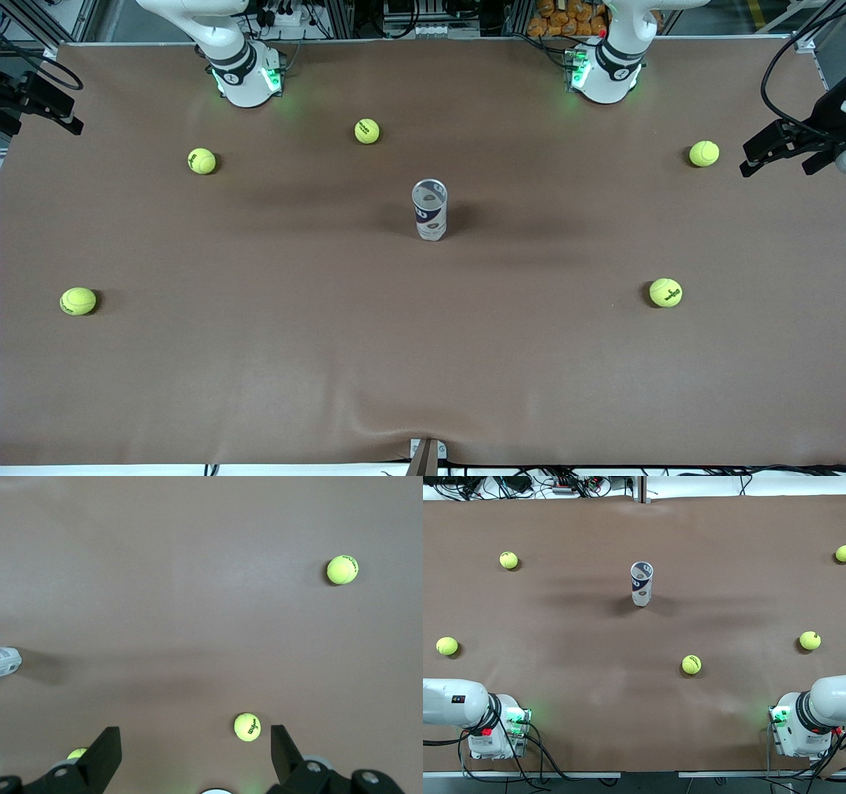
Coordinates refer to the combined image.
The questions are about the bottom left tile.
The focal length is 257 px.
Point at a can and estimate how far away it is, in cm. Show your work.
Position in the image: (8, 661)
Edge pixels: (11, 648), (11, 673)
Apparent span = 673 - 648 = 25 px
Physical span ≈ 6.7 cm
Depth = focal length × physical span / apparent span = 257 × 6.7 / 25 = 68.9 cm
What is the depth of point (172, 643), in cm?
67.5
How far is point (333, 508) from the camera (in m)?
0.622
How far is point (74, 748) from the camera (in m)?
0.719
